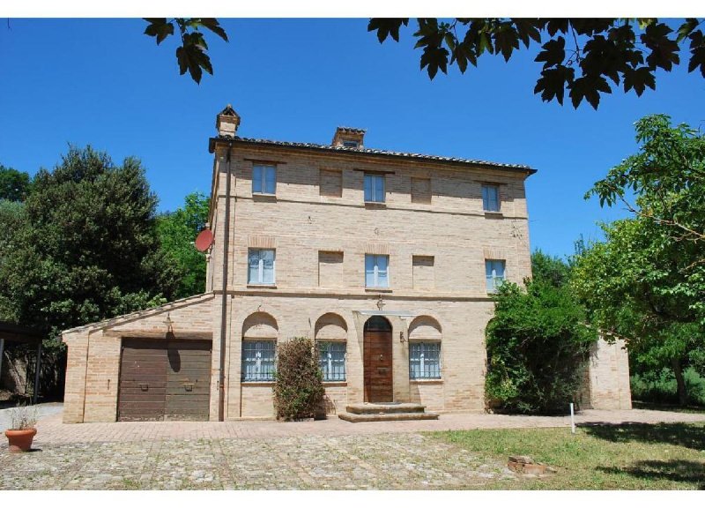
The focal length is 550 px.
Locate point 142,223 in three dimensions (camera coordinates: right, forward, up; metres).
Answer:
(-9.71, 25.50, 1.41)

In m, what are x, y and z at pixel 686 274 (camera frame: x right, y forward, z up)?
(6.22, 10.29, -0.39)

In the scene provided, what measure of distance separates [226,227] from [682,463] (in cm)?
1380

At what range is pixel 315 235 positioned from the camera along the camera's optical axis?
62.5ft

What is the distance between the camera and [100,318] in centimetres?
2283

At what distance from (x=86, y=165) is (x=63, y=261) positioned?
515 cm

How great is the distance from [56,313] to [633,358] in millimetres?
25683

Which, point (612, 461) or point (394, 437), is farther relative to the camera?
point (394, 437)

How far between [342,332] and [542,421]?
691 cm

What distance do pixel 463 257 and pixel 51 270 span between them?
1651cm

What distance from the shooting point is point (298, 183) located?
757 inches

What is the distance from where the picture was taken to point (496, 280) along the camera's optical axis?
68.0 feet

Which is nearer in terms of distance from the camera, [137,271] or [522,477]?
[522,477]

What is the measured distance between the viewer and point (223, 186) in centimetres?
1852

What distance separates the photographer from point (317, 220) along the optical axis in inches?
756

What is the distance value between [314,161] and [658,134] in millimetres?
11378

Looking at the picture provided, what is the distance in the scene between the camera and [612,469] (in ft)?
29.5

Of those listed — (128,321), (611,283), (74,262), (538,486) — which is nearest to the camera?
(538,486)

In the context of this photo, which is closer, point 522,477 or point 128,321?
point 522,477

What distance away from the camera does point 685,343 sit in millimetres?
19562

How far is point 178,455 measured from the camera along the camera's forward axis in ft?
34.1

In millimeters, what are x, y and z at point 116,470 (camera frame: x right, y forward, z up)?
(-3772, 8828, -3462)

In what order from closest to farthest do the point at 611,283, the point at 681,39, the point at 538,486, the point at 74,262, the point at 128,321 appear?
1. the point at 681,39
2. the point at 538,486
3. the point at 611,283
4. the point at 128,321
5. the point at 74,262
